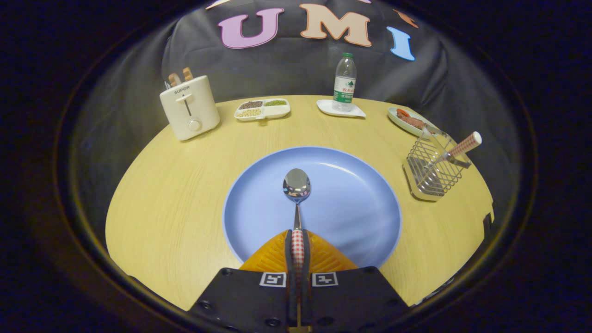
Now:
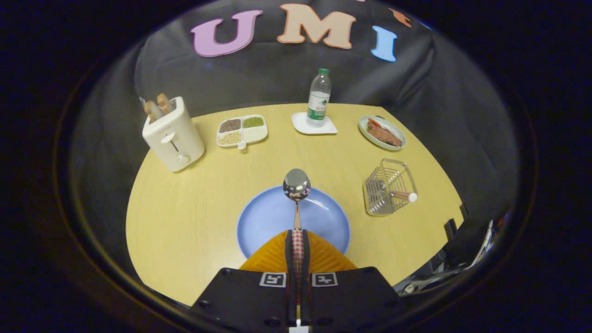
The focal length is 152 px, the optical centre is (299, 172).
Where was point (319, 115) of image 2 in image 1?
[346, 98]
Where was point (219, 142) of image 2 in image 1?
[237, 115]
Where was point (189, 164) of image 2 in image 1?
[199, 133]
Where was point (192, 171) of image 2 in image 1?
[201, 141]
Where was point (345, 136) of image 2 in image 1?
[374, 122]
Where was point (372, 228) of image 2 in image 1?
[420, 215]
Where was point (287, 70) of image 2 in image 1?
[312, 63]
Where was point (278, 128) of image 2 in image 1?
[301, 110]
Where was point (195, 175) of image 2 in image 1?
[202, 145]
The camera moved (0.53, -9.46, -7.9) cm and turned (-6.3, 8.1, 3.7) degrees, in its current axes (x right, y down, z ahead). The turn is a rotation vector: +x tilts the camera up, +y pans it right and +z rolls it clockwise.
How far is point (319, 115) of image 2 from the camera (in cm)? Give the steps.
Same point in image 1: (346, 98)
Lens distortion: too large to triangulate
Estimated depth ≈ 44.9 cm
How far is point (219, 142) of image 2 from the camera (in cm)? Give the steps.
Same point in image 1: (237, 115)
Lens distortion: too large to triangulate
Estimated depth ≈ 38.2 cm
